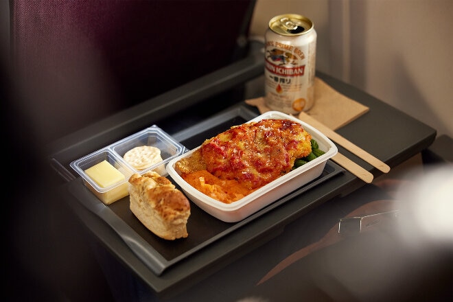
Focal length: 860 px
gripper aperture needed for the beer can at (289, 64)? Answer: 6.2 centimetres
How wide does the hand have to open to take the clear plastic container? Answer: 6.4 centimetres
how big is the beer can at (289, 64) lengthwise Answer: 12.6 centimetres
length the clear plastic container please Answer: 12.0 centimetres
